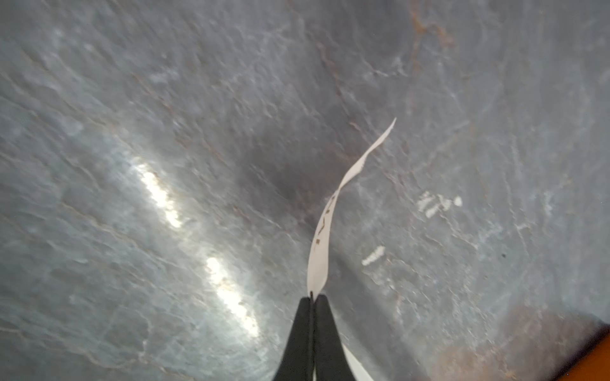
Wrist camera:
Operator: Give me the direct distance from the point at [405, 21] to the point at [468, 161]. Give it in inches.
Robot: 3.6 inches
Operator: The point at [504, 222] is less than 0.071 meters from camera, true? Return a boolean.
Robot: False
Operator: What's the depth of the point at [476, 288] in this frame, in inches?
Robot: 7.2 inches
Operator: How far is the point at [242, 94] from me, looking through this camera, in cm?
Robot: 9.4 centimeters
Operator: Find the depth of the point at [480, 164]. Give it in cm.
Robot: 14.4 centimeters
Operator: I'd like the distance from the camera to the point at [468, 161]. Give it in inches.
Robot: 5.5 inches
